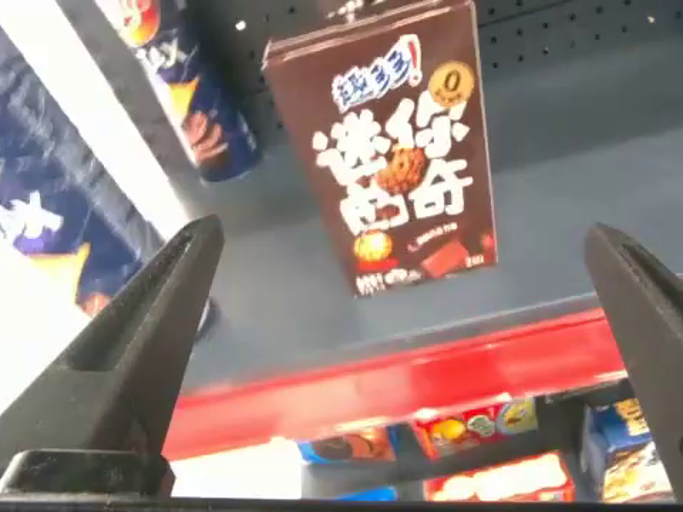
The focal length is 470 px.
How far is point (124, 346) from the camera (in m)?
0.08
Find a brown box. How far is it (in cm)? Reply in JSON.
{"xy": [400, 157], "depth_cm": 22.8}
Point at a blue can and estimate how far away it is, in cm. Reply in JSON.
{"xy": [202, 98], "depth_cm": 41.2}
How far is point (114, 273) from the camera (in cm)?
24.3
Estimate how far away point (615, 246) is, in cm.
10.6
